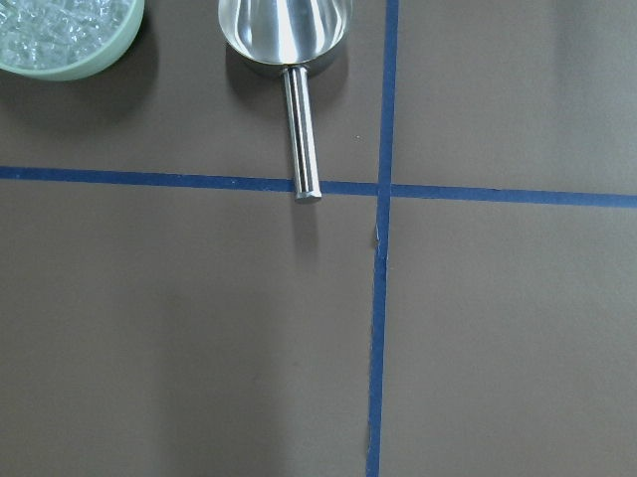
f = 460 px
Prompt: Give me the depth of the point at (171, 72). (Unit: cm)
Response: 36.5 cm.

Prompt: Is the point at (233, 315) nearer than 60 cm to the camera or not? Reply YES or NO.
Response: YES.

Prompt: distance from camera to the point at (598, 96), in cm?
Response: 36.6 cm.

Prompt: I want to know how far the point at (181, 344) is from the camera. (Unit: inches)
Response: 13.9 in.

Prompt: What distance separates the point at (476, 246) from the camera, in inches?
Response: 14.1 in.

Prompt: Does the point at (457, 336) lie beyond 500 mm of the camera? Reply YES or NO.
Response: NO.

